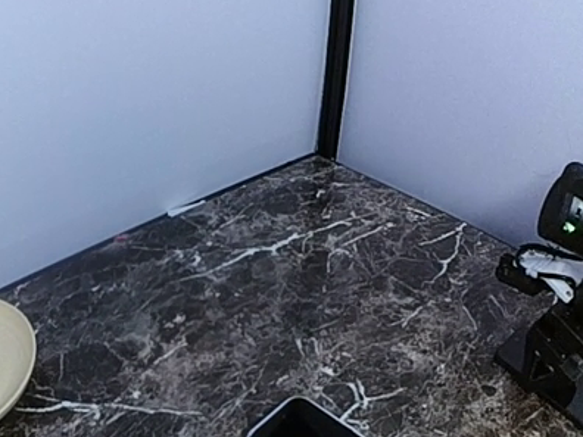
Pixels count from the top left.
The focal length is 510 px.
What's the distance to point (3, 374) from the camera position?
15.9 in
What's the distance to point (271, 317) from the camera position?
20.9 in
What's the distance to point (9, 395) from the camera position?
15.0 in
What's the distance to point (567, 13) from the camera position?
23.8 in
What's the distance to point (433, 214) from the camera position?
30.2 in
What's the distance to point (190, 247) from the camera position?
24.8 in
